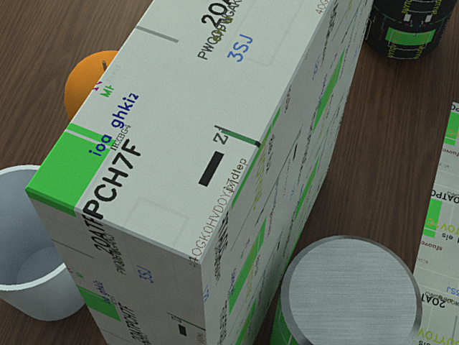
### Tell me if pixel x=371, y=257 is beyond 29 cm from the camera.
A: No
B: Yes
B

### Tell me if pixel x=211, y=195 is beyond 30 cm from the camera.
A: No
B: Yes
A

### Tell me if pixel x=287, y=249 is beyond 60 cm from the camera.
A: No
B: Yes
A

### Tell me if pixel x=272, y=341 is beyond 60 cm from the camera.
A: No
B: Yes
A

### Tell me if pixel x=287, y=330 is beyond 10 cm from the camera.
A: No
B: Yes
B

